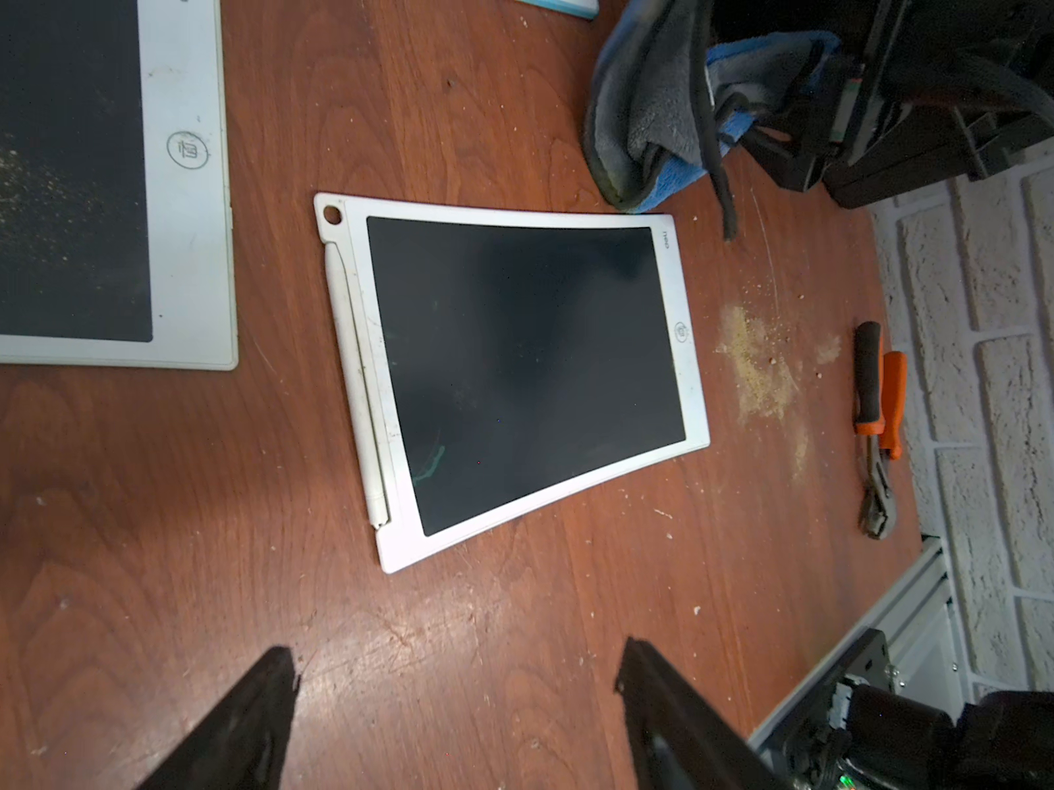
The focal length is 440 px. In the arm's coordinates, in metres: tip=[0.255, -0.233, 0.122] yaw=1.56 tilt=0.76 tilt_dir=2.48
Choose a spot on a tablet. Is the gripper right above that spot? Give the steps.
Tablet: at (514, 322)
Going straight down, the gripper lands at: (335, 561)
Gap right in the picture ~ 0.093 m
Gap up in the picture ~ 0.109 m
Picture right, in the arm's axes = (cos(yaw), sin(yaw)) = (cos(1.56), sin(1.56)) = (0.011, 1.000)
Picture up, in the arm's axes = (-sin(yaw), cos(yaw)) = (-1.000, 0.011)
Move = gap right * picture right + gap up * picture up = 0.093 * (0.011, 1.000) + 0.109 * (-1.000, 0.011) = (-0.108, 0.094) m
New position = tip + move = (0.255, -0.233) + (-0.108, 0.094) = (0.147, -0.139) m
Distance to move = sqrt((-0.108)**2 + 0.094**2) = 0.143 m
Lined up (within 0.02 m)? 0.143 >= 0.02, so no
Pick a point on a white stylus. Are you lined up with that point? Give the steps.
White stylus: at (338, 281)
Going straight down, the gripper lands at: (335, 561)
Gap right in the picture ~ -0.002 m
Gap up in the picture ~ 0.113 m
Picture right, in the arm's axes = (cos(yaw), sin(yaw)) = (cos(1.56), sin(1.56)) = (0.011, 1.000)
Picture up, in the arm's axes = (-sin(yaw), cos(yaw)) = (-1.000, 0.011)
Move = gap right * picture right + gap up * picture up = -0.002 * (0.011, 1.000) + 0.113 * (-1.000, 0.011) = (-0.113, -0.001) m
New position = tip + move = (0.255, -0.233) + (-0.113, -0.001) = (0.142, -0.234) m
Distance to move = sqrt((-0.113)**2 + (-0.001)**2) = 0.113 m
Lined up (within 0.02 m)? 0.113 >= 0.02, so no
